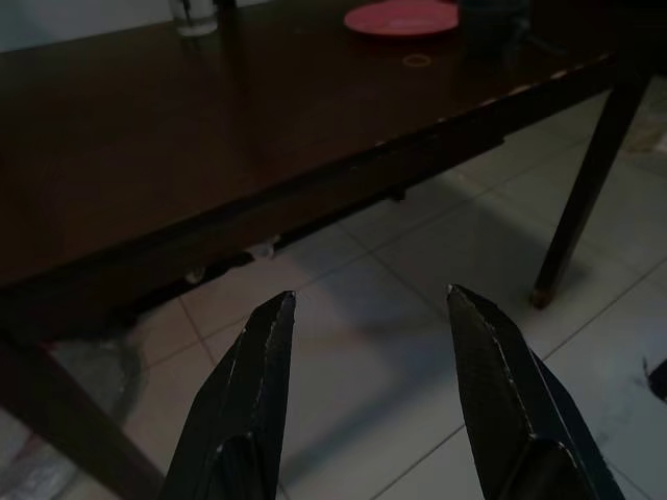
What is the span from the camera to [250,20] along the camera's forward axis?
746mm

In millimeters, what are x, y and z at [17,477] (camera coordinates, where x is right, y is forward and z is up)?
(-614, 811, -441)

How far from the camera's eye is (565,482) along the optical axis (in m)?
0.064

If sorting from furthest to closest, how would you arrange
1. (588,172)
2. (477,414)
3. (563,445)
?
(588,172), (477,414), (563,445)

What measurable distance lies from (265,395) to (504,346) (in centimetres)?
4.5

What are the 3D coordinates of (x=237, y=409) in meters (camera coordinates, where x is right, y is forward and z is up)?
(-0.017, 0.070, -0.027)

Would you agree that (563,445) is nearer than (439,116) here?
Yes

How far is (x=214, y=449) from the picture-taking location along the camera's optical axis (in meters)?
0.064

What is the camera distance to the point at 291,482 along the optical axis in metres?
0.767

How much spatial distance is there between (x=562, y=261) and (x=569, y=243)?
0.054 metres

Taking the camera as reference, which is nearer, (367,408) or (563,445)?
(563,445)

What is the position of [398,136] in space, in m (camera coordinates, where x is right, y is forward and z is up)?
(0.053, 0.381, 0.098)

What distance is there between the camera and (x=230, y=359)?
82mm

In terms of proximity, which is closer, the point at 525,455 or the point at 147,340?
the point at 525,455

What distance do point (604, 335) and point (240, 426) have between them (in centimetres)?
109.9

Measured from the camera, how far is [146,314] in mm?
1040

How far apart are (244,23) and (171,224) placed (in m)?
0.566

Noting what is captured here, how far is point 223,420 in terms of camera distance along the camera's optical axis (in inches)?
2.69

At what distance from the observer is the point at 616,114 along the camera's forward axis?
720 millimetres

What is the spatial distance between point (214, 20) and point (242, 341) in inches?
31.40

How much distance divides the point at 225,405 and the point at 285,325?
31 millimetres

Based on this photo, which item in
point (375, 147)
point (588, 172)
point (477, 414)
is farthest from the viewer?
point (588, 172)

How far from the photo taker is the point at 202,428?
68mm
